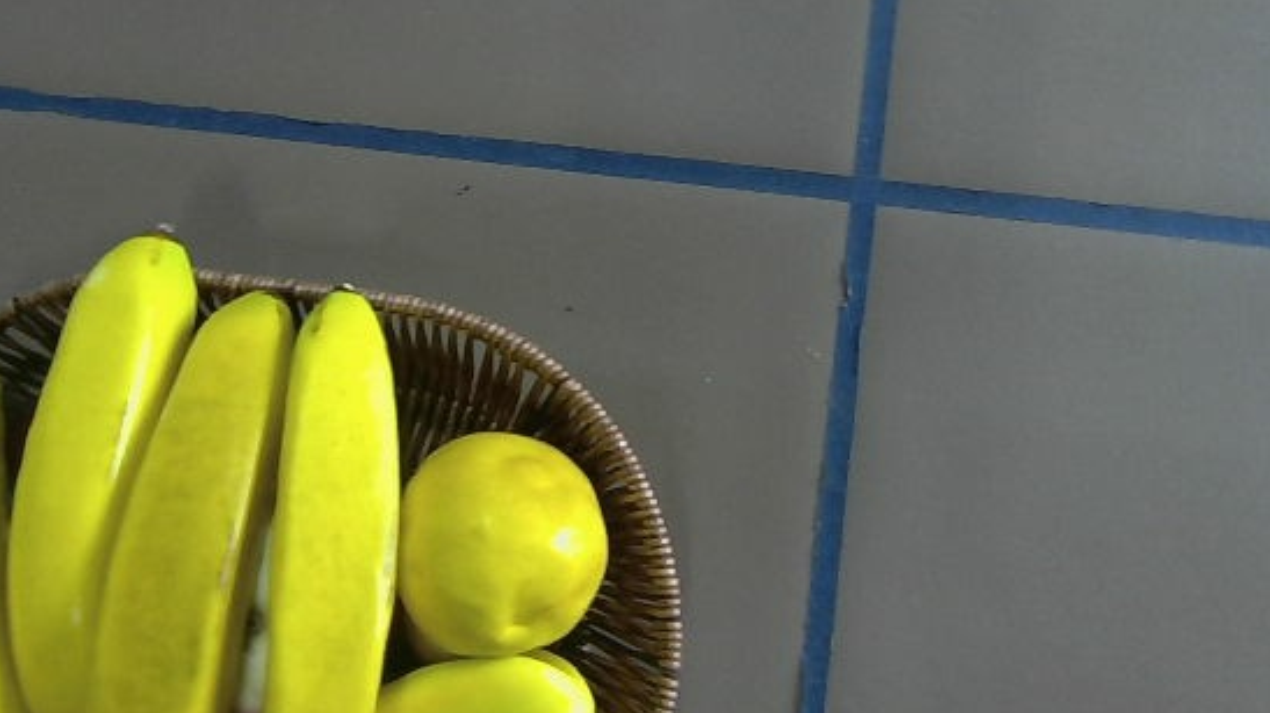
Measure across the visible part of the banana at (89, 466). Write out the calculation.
True span ≈ 15.5 cm
Edges: (30, 710), (145, 236)
Apparent span = √((145 - 30)² + (710 - 236)²) = 488 px
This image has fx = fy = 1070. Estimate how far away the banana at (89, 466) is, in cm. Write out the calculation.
Depth = focal length × true span / apparent span = 1070 × 15.5 / 488 = 34.0 cm
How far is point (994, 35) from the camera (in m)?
0.42
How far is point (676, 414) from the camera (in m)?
0.42
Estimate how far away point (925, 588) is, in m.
0.40
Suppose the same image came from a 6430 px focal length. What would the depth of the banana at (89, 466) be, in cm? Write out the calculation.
Depth = focal length × true span / apparent span = 6430 × 15.5 / 488 = 204.2 cm
